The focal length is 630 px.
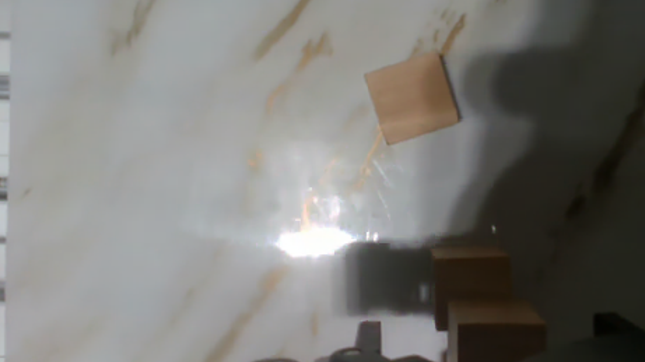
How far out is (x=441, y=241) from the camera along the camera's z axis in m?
0.25

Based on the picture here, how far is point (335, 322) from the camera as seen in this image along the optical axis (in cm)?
25.7

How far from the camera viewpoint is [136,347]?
0.896 ft

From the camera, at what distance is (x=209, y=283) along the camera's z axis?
0.27 m

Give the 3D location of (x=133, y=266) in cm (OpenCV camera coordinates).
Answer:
(-7.8, 3.5, 27.1)

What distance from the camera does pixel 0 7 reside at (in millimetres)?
295

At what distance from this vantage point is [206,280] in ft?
0.87

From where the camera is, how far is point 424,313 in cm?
25.1

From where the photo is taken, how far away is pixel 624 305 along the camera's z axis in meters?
0.24

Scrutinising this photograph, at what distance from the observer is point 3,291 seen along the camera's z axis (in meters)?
0.30
